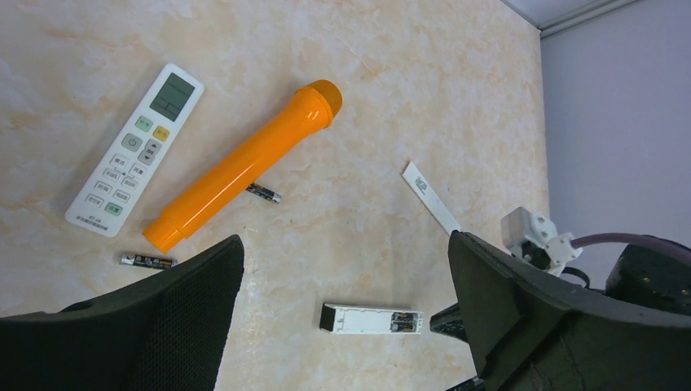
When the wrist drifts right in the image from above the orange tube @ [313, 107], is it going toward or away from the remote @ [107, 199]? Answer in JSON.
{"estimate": "away from"}
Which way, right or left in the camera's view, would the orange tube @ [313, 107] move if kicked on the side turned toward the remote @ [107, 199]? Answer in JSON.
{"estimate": "right"}
